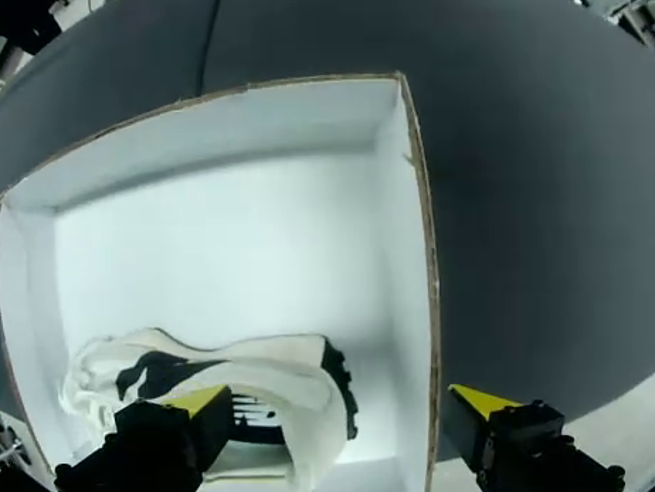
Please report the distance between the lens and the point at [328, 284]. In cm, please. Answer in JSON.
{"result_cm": 23.6}
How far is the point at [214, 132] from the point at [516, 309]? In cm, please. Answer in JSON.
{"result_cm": 29.1}
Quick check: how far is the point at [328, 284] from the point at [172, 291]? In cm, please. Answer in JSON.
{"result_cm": 14.0}
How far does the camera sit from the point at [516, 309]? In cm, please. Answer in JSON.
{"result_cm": 23.3}
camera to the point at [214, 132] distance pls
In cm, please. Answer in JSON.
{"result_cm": 18.8}
